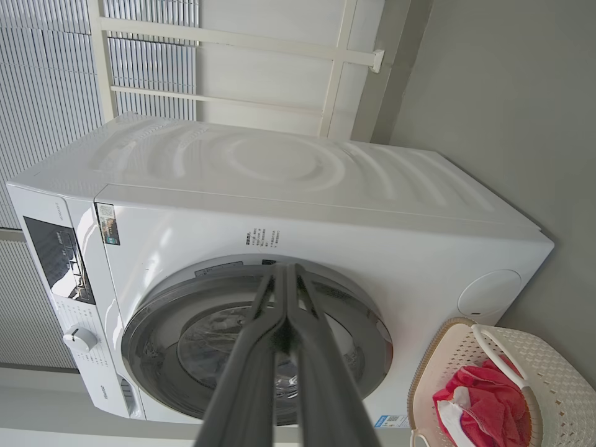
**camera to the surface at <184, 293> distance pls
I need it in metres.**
0.413

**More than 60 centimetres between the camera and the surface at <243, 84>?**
yep

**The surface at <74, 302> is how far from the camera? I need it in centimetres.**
48.5

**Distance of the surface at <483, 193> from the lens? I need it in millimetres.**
605

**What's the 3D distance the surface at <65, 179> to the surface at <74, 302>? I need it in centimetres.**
21.5

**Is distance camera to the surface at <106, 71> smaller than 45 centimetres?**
nope

